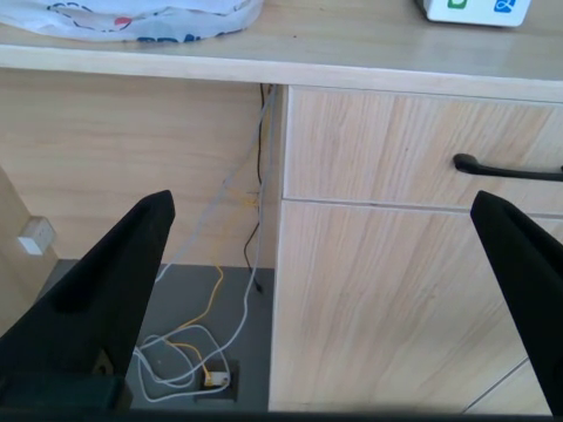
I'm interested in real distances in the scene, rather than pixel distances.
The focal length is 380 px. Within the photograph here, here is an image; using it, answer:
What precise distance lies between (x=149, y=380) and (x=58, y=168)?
579 mm

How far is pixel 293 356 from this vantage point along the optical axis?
0.650 metres

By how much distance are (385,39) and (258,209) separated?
2.333 ft

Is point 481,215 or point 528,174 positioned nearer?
point 481,215

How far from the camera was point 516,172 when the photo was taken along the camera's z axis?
342 millimetres

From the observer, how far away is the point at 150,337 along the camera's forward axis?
42.00 inches

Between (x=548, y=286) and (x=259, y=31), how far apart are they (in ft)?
1.035

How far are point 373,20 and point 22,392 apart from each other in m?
0.374

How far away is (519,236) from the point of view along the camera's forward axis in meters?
0.103

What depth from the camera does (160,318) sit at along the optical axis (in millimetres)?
1099

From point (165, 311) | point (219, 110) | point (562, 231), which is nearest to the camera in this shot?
point (562, 231)

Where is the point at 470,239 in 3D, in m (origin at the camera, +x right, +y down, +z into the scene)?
(0.216, 0.033, 0.431)

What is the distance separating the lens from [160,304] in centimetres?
112.6

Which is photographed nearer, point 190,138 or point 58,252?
point 190,138

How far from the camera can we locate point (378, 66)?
11.95 inches

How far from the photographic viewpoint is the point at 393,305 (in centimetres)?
53.0

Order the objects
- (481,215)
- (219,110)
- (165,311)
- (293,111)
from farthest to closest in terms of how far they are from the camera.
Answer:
(165,311), (219,110), (293,111), (481,215)

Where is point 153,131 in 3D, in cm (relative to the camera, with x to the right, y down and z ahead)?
(-27.9, -17.0, 84.9)

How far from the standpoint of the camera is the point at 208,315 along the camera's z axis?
3.627 feet

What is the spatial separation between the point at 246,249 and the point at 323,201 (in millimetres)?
762

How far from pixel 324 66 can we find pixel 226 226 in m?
0.805

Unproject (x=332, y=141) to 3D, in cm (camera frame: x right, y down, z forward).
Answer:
(4.6, -6.2, 34.8)
